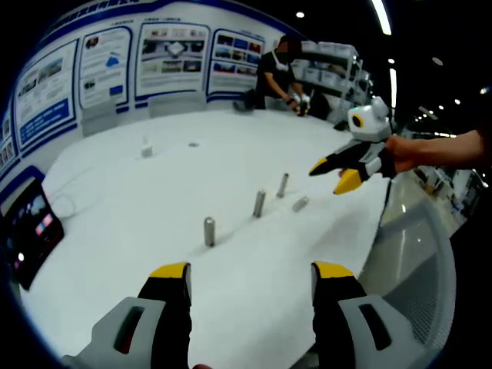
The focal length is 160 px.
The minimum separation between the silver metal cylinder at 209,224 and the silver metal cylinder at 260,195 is 10 centimetres.
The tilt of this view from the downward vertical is 55°.
